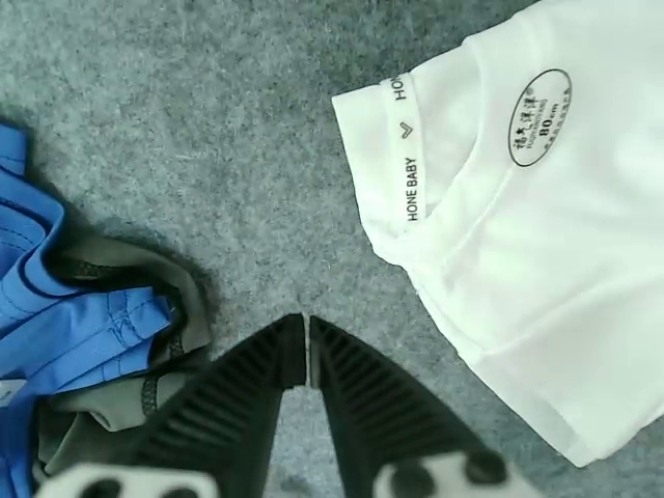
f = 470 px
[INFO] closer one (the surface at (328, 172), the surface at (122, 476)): surface at (122, 476)
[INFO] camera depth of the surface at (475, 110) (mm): 174
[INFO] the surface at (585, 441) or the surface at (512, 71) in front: surface at (512, 71)
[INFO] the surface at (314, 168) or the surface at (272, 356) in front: surface at (272, 356)
